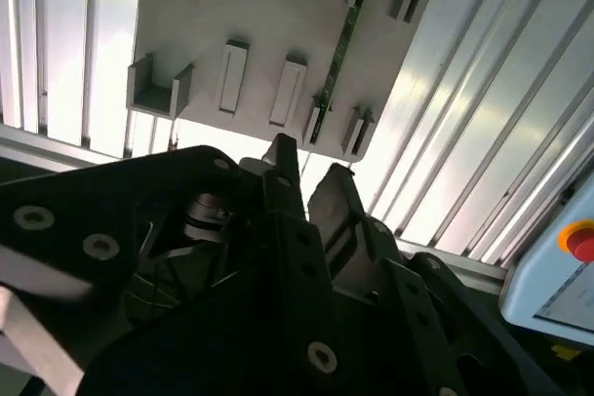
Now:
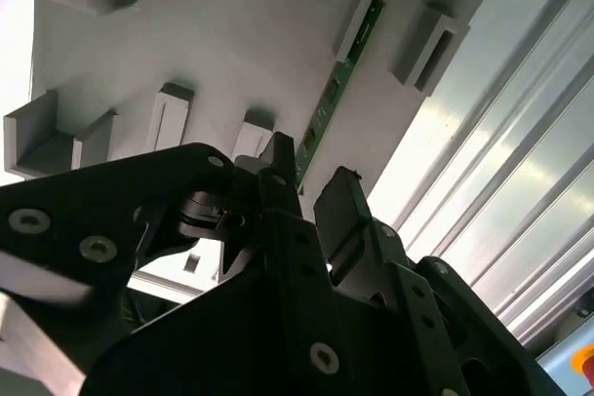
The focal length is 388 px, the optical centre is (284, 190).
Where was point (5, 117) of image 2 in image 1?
[129, 67]
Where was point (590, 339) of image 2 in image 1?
[570, 220]
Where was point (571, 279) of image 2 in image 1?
[553, 176]
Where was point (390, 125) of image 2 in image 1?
[391, 55]
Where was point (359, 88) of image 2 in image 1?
[366, 29]
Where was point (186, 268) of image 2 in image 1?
hidden
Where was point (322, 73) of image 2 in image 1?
[338, 21]
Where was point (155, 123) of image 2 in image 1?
[223, 68]
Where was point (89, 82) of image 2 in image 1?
[175, 44]
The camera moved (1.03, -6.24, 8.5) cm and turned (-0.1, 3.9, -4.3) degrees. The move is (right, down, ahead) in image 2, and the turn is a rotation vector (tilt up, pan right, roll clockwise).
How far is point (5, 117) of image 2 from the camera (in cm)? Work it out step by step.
Match in image 1: (129, 67)
Lens distortion: small
Corrected for the turn = (129, 67) rotated by (0.1, -3.9, 4.3) degrees = (108, 50)
Parallax in x = 108 − 5 = 103 px
Pixels from centre = 108 − 284 = -176 px
Depth = (focal length × move right − pixels from centre × move ahead) ÷ parallax = (388 × 1.03 − (-176) × 8.5) ÷ 103 = (399.64 − (-1496)) ÷ 103 = 1895.64 ÷ 103 = 18.4 cm
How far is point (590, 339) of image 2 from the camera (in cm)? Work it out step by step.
Match in image 1: (570, 220)
Lens distortion: small
Corrected for the turn = (570, 220) rotated by (0.1, -3.9, 4.3) degrees = (528, 237)
Parallax in y = 237 − 339 = -102 px
Pixels from centre = 237 − 190 = 47 px
Depth = (focal length × move down − pixels from centre × move ahead) ÷ parallax = (388 × (-6.24) − 47 × 8.5) ÷ (-102) = (-2421.12 − 399.5) ÷ (-102) = -2820.62 ÷ (-102) = 27.7 cm
